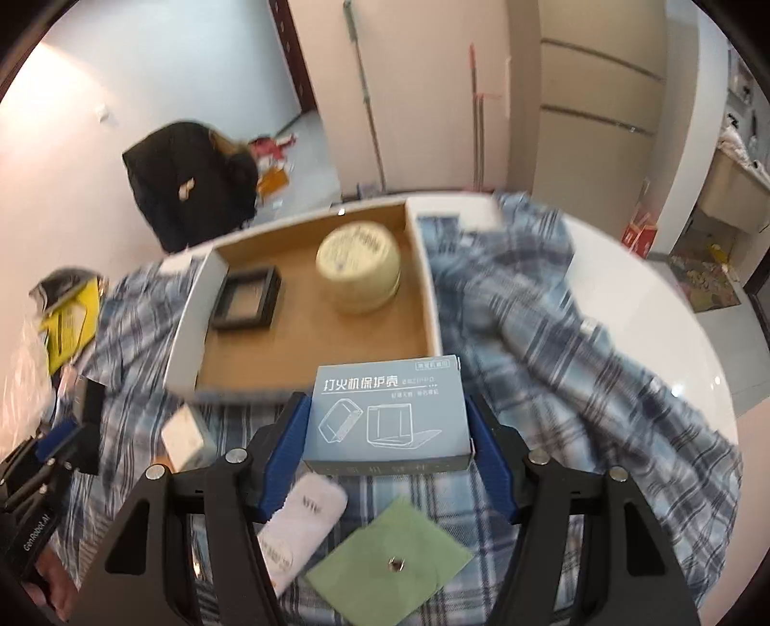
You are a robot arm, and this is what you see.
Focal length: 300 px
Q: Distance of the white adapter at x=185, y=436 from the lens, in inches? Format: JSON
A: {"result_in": 8.0}
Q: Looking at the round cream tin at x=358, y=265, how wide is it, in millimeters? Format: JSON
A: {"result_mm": 65}
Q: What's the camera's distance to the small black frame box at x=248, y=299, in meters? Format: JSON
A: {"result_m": 0.302}
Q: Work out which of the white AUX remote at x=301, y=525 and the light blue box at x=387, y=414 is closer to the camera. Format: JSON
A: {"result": "light blue box"}
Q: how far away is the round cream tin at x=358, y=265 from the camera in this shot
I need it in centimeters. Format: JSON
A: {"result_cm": 23.5}
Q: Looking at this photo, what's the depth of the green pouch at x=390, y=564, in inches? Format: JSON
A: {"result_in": 5.8}
